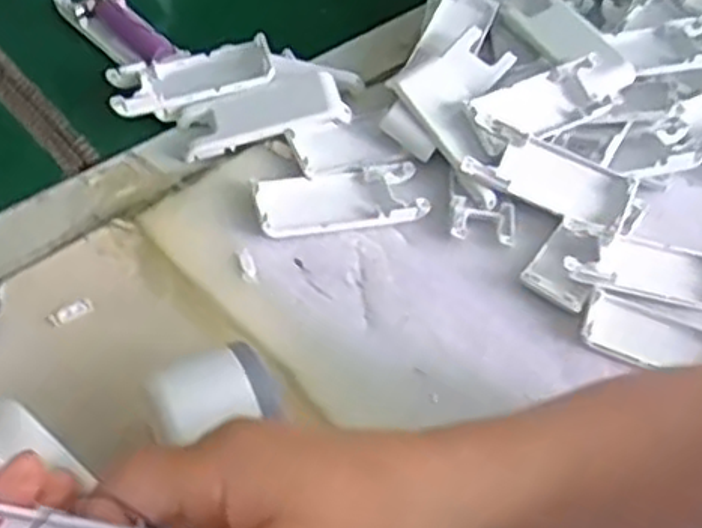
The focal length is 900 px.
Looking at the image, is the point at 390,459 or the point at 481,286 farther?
the point at 481,286

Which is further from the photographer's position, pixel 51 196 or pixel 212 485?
pixel 51 196

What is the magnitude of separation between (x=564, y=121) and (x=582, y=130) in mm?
14

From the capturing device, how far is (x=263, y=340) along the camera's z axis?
48.6 centimetres

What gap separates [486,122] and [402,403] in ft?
0.597

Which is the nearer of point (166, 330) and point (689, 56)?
point (166, 330)

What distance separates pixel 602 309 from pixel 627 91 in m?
0.160

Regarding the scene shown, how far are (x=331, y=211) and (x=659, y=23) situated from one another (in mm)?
286

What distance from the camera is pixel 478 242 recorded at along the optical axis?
1.807ft

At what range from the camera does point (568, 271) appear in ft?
1.734

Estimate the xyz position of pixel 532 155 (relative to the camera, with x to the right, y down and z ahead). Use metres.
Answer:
(0.109, -0.065, 0.552)

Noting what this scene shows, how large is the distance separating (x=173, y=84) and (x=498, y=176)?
0.699 feet

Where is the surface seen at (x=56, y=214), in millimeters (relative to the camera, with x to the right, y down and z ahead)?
(-173, -29, 520)

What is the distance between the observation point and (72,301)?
487 millimetres

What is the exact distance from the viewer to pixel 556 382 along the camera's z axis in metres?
0.504

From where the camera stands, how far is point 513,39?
0.638 meters

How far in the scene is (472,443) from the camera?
0.304 m

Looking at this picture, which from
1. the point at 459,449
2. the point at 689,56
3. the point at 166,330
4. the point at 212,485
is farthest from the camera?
the point at 689,56

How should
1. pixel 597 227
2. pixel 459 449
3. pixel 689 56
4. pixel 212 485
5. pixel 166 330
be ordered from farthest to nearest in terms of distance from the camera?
pixel 689 56 → pixel 597 227 → pixel 166 330 → pixel 459 449 → pixel 212 485

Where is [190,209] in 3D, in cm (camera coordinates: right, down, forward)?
(-9.5, -3.2, 52.5)

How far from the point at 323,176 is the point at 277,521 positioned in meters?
0.311

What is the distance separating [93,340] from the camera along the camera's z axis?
18.78 inches

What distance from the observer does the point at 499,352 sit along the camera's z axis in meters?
0.506
